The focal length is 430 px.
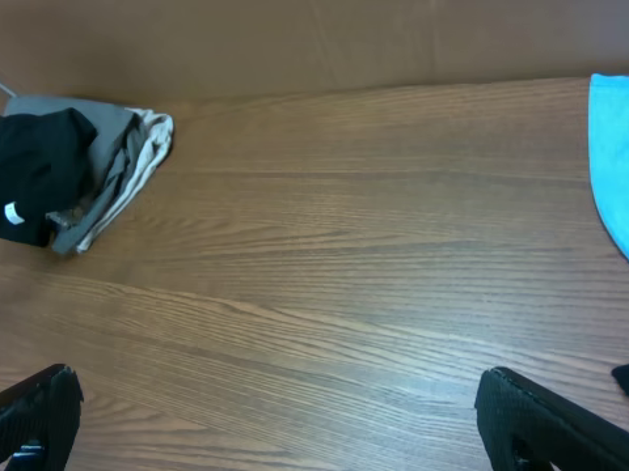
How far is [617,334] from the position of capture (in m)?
0.459

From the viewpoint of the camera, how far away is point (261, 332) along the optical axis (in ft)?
1.830

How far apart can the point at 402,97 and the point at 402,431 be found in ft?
1.542

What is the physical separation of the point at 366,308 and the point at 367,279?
1.49 inches

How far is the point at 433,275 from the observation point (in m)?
0.534

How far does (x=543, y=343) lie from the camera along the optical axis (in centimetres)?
47.2

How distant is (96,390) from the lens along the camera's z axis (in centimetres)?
58.5

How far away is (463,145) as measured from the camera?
60.2cm

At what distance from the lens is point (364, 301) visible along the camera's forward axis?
54.1 cm

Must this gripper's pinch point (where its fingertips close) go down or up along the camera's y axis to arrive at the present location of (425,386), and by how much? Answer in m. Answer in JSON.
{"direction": "down", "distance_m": 0.133}

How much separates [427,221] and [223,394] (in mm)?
345

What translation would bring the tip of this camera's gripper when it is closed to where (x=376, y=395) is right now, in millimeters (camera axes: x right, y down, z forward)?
(78, 148, 395)

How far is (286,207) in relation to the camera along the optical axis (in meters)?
0.635

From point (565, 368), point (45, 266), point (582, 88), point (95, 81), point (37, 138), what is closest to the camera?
point (565, 368)

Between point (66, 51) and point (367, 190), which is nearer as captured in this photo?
point (367, 190)

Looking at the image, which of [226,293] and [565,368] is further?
[226,293]

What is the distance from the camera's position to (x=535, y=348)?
18.57 inches

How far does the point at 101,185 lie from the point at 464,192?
0.559 metres

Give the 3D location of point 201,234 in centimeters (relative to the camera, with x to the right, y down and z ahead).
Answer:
(-17.8, -0.1, 65.5)

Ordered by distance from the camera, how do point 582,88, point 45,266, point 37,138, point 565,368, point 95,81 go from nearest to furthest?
point 565,368 → point 582,88 → point 37,138 → point 45,266 → point 95,81

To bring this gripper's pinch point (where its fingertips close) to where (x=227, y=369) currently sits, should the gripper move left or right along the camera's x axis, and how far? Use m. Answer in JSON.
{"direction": "left", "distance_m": 0.106}

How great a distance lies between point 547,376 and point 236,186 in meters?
0.482

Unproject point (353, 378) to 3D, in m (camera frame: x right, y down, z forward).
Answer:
(0.044, 0.169, 0.505)

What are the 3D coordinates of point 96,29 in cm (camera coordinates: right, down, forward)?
(-35.7, -33.8, 66.1)

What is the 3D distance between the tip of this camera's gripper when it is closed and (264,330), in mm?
477

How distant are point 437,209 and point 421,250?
0.061 m

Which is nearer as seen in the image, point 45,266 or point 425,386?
point 425,386
